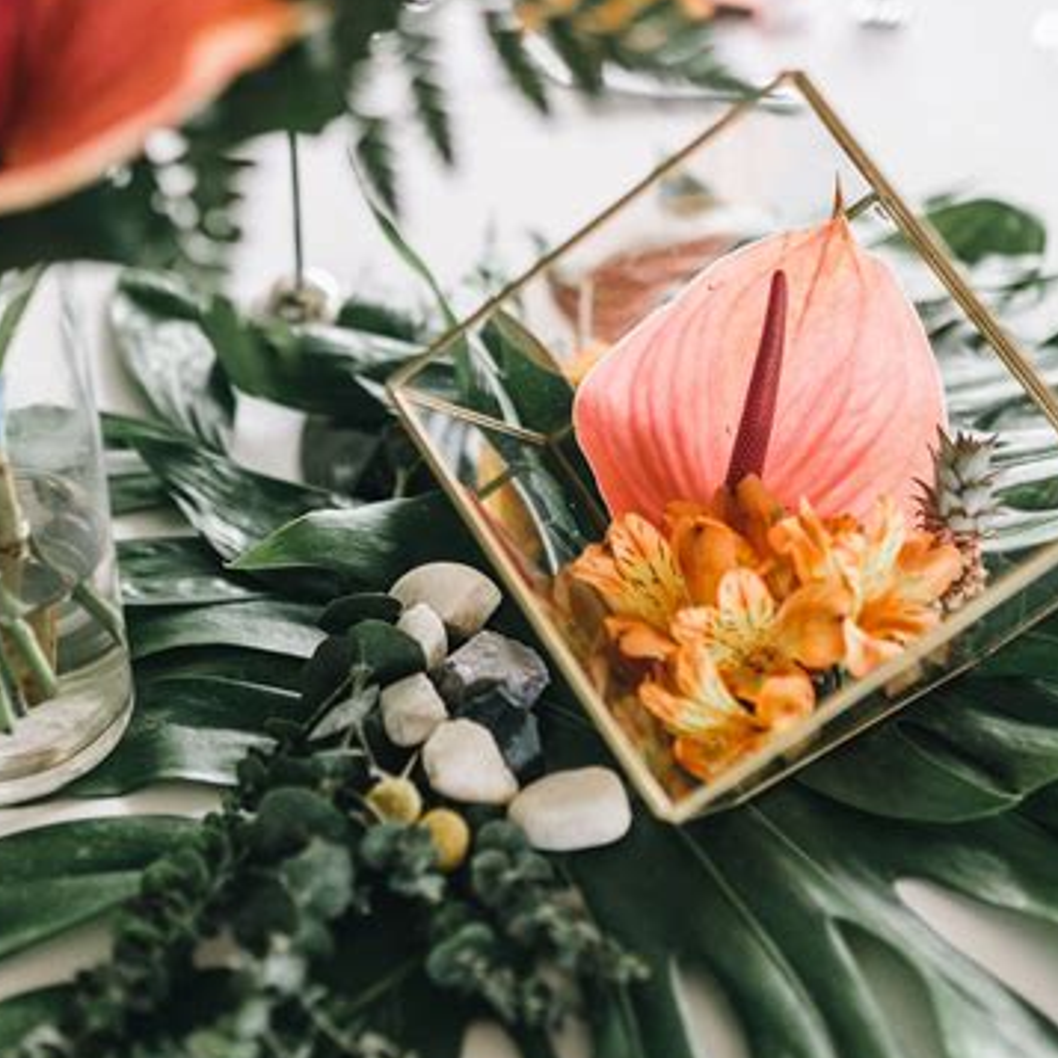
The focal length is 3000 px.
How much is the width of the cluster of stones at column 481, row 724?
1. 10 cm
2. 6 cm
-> 2.
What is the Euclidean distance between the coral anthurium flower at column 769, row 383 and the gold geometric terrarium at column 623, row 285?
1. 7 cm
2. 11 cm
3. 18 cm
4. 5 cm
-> 1.
